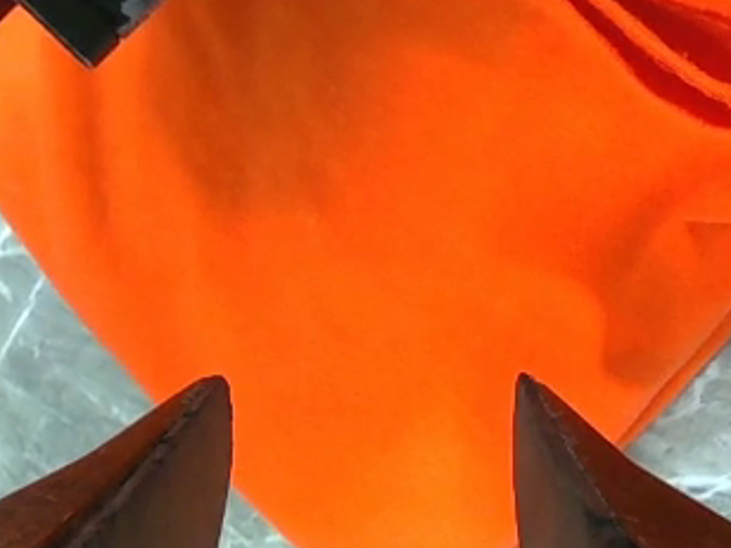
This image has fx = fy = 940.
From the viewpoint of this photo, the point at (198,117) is 216 mm away.
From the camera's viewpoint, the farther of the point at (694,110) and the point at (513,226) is the point at (513,226).
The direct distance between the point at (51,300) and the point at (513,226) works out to 178 mm.
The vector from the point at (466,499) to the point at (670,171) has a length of 87 mm.
